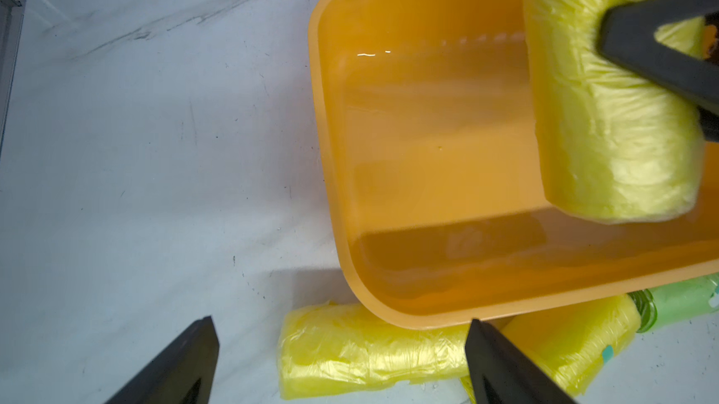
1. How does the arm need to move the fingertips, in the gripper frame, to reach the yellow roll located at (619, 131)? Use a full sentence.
Measured from the fingertips in the gripper frame, the yellow roll located at (619, 131) lies 111 mm right, 52 mm up and 51 mm forward.
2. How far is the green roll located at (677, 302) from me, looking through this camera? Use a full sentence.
Relative to the camera, the green roll located at (677, 302) sits at a depth of 197 mm.
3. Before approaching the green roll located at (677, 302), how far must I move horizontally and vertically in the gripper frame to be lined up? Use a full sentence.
In the tool frame, pointing the fingers straight at the green roll located at (677, 302) calls for a shift of 228 mm right and 73 mm down.
